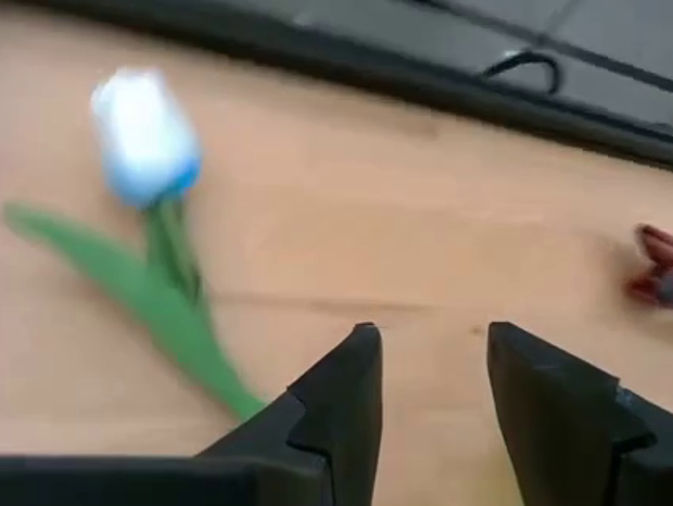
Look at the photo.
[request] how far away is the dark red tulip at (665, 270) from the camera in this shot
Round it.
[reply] 27 centimetres
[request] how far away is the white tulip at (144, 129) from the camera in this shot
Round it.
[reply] 19 centimetres
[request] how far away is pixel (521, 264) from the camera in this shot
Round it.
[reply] 27 centimetres
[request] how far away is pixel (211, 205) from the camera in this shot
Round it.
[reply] 22 centimetres
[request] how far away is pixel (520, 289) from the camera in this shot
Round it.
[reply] 26 centimetres
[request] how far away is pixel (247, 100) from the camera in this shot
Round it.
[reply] 24 centimetres
